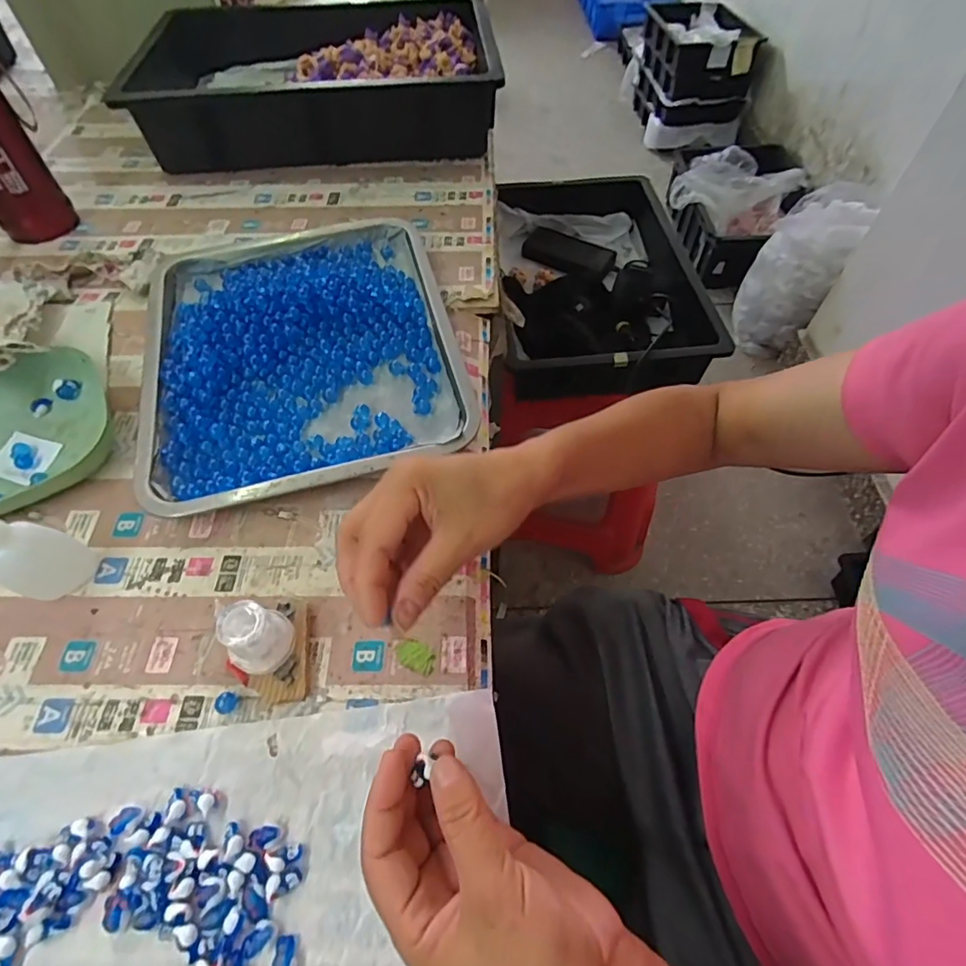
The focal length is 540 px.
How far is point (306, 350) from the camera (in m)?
0.471
